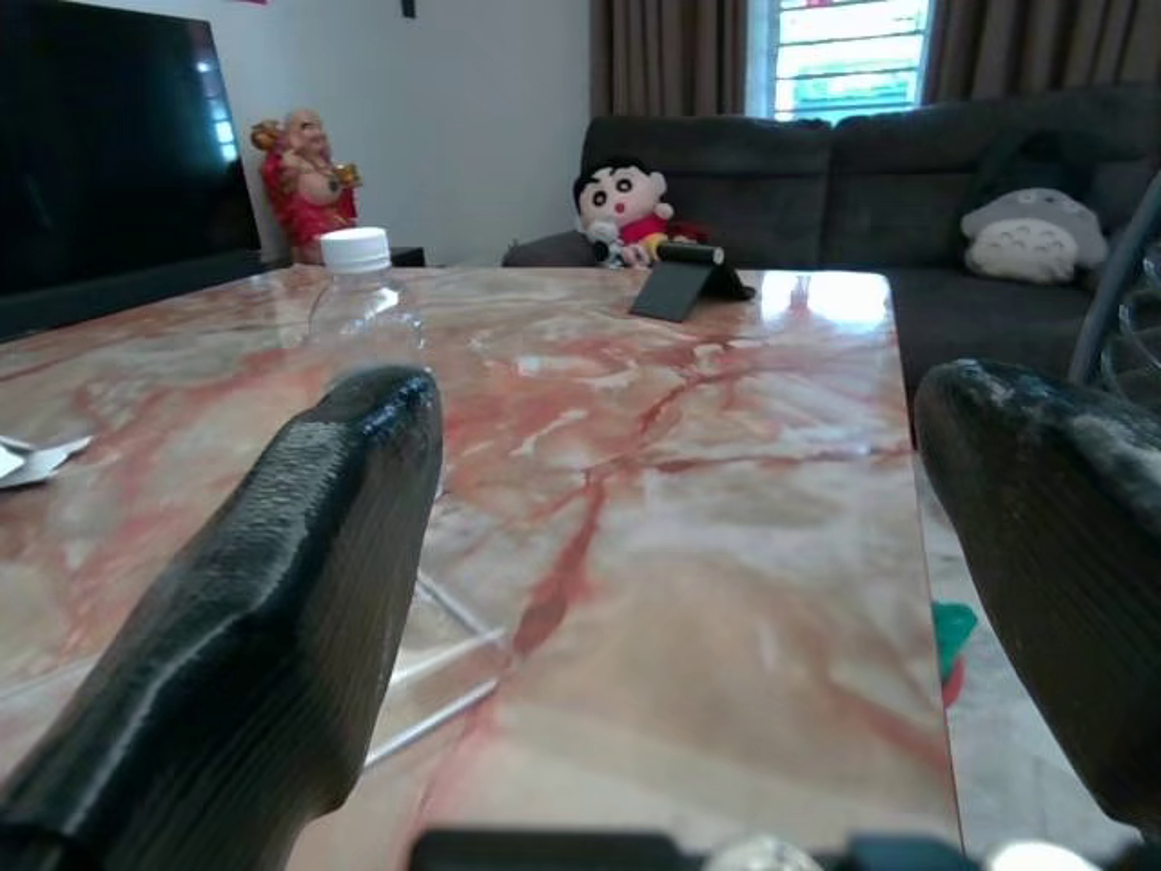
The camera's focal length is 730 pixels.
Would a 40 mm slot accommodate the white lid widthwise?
Yes.

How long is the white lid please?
27 mm.

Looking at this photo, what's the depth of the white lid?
319 mm.

